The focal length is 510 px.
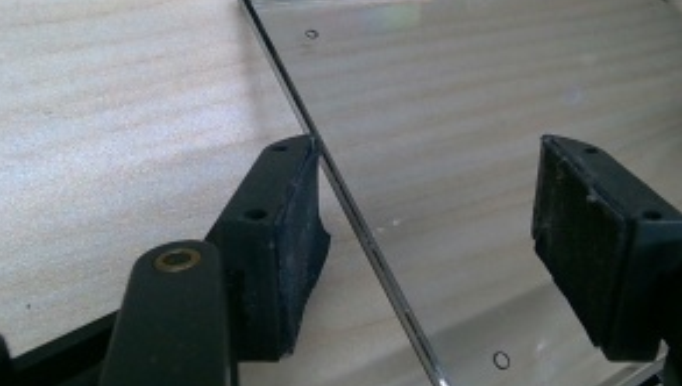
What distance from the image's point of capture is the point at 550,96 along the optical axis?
0.161 metres

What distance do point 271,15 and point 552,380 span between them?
0.122 meters

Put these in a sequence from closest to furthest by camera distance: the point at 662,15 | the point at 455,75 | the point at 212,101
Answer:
the point at 212,101 < the point at 455,75 < the point at 662,15

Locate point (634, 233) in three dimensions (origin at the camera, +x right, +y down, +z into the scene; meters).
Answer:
(0.037, 0.005, 0.060)

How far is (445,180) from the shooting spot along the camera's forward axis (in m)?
0.138

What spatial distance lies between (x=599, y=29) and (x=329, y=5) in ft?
0.354

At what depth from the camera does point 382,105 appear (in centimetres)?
13.9

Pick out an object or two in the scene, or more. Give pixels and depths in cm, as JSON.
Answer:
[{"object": "opened lid", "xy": [508, 73], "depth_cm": 15.7}]

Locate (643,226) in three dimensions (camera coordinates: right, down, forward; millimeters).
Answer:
(38, 4, 59)

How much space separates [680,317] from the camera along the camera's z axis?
0.193 ft

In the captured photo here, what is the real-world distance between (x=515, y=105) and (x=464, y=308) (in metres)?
0.067

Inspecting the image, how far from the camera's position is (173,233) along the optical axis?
11.3 cm

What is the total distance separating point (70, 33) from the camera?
0.388 feet

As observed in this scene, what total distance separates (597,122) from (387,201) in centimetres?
8.7

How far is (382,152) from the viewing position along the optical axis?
5.28 inches

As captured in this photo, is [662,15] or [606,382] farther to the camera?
[662,15]

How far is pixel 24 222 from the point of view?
10.5 centimetres

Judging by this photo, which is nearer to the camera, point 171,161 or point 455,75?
point 171,161
